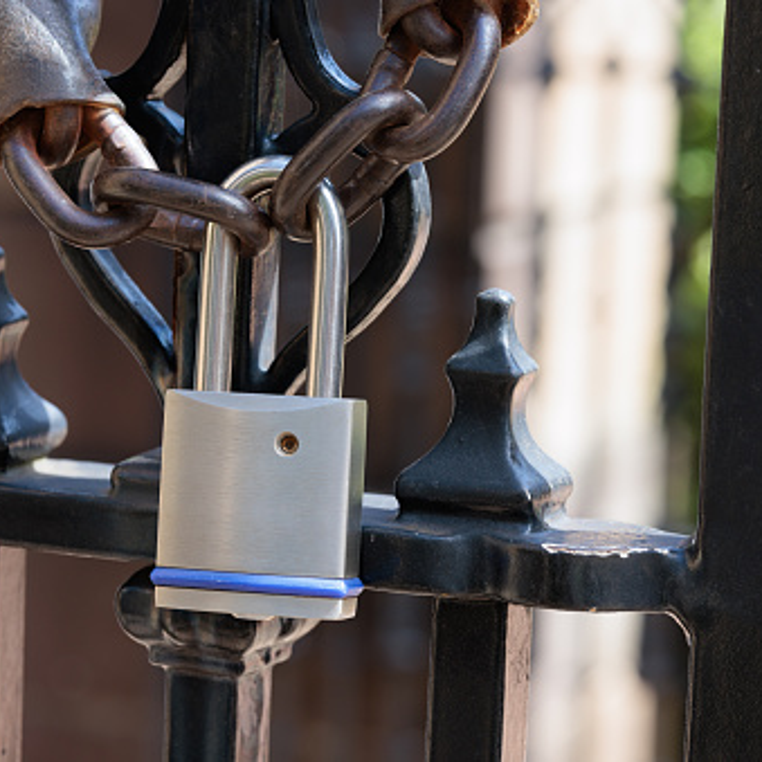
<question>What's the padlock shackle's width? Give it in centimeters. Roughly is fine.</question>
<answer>4</answer>
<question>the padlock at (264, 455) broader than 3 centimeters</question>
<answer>Yes.</answer>
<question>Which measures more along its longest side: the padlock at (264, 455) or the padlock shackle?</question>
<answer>padlock</answer>
